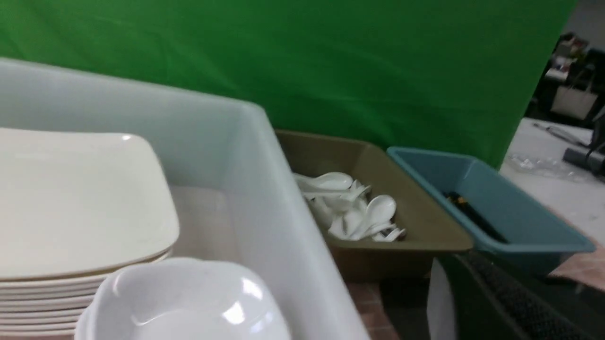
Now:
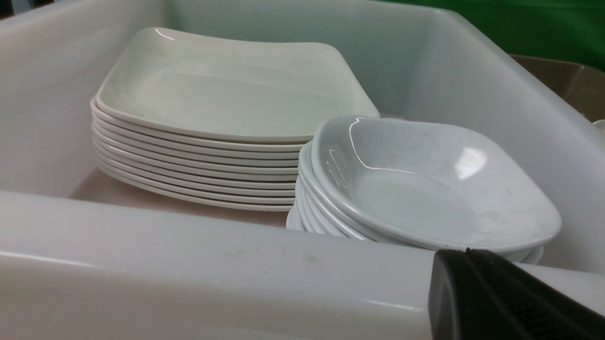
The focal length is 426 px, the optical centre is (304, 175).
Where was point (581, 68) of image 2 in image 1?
[368, 146]
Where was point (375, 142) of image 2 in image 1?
[160, 287]
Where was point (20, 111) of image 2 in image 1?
out of view
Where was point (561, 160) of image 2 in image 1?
[311, 288]
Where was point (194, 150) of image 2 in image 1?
out of view
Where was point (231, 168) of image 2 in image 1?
[22, 303]
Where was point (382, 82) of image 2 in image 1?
[201, 162]
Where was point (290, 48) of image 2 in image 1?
[102, 140]
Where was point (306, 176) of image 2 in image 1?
out of view
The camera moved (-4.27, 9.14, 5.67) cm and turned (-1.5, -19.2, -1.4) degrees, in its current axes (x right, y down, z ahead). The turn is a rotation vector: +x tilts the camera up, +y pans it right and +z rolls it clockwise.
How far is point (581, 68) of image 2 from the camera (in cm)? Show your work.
Match in image 1: (368, 146)
Lens distortion: small
Without the rotation = (368, 146) rotated by (1.5, 19.2, 1.4) degrees = (529, 134)
Parallax in y = 134 - 68 = 66 px
Pixels from centre = 134 - 175 = -41 px
Depth = (focal length · move down - pixels from centre · move ahead) / parallax = (426 · 9.14 - (-41) · 5.67) / 66 = (3893.64 - (-232.47)) / 66 = 4126.11 / 66 = 62.5 cm
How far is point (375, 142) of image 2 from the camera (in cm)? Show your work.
Match in image 1: (160, 287)
Lens distortion: small
Without the rotation = (160, 287) rotated by (1.5, 19.2, 1.4) degrees = (306, 268)
Parallax in y = 268 - 142 = 126 px
Pixels from centre = 268 - 175 = 93 px
Depth = (focal length · move down - pixels from centre · move ahead) / parallax = (426 · 9.14 - 93 · 5.67) / 126 = (3893.64 - 527.31) / 126 = 3366.33 / 126 = 26.7 cm
